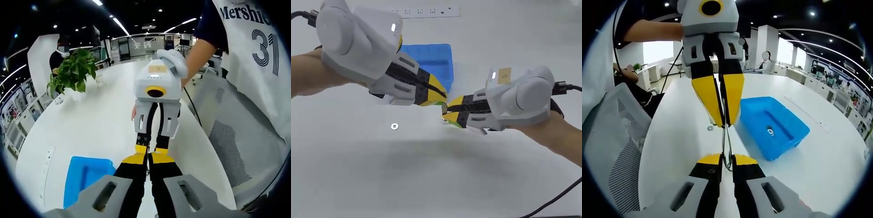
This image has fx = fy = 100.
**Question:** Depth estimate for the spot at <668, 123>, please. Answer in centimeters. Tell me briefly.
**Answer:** The estimated depth of the spot at <668, 123> from the camera is 23.2cm.

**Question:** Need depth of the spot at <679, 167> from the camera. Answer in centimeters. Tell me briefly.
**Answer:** The depth of the spot at <679, 167> is 13.8cm.

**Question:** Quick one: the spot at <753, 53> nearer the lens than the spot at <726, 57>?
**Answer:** no

